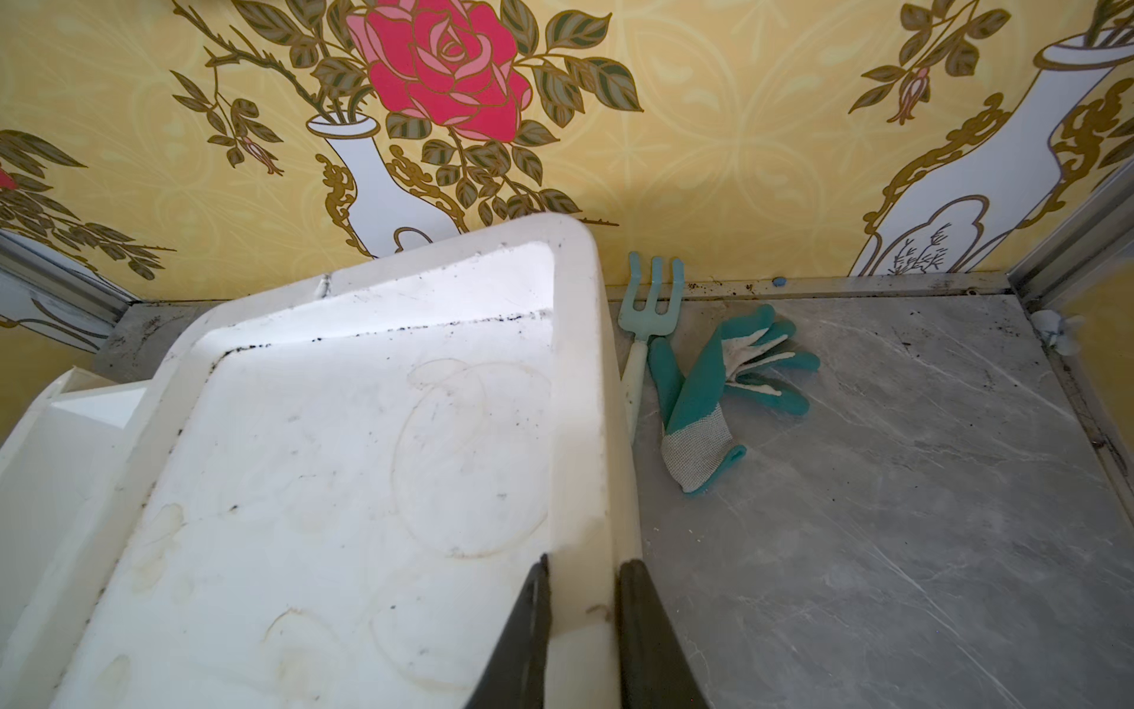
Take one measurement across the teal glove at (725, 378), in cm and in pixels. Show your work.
Actual span ≈ 15.3 cm
Edge pixels: (665, 424), (794, 327)
Apparent span = √((794 - 665)² + (424 - 327)²) = 161 px
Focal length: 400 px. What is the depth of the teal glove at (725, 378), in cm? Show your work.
Distance from the camera = focal length × actual span / apparent span = 400 × 15.3 / 161 = 38.0 cm
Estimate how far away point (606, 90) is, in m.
0.31
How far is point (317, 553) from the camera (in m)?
0.14
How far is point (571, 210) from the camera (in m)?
0.41
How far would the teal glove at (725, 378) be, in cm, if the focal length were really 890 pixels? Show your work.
Distance from the camera = focal length × actual span / apparent span = 890 × 15.3 / 161 = 84.6 cm
